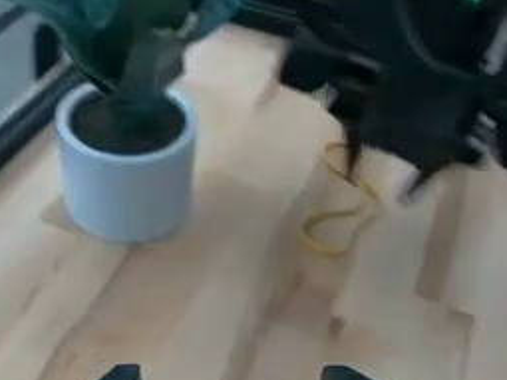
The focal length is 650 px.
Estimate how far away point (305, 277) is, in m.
0.444
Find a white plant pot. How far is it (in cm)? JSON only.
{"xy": [126, 191], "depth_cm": 42.2}
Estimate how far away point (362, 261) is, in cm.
45.6
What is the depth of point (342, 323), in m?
0.419
